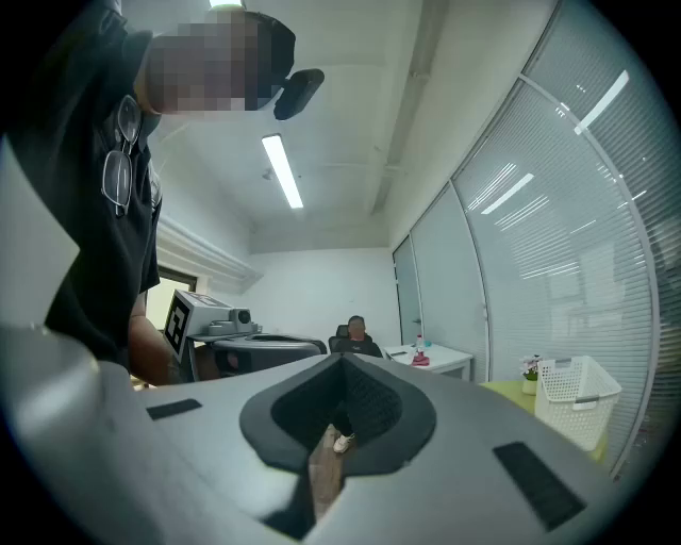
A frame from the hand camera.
**How far away does the point at <317, 192> sit from the point where this was shot?
a: 5.8 m
b: 1.4 m
c: 12.0 m
d: 2.8 m**
d

**What's the 3D distance the point at <400, 170> to the point at <314, 230>?
a: 3.8 m
b: 1.1 m
c: 2.0 m
d: 0.6 m**
c

**how far the point at <336, 318> from the point at <361, 320>
a: 1.1 m
b: 0.7 m**
a

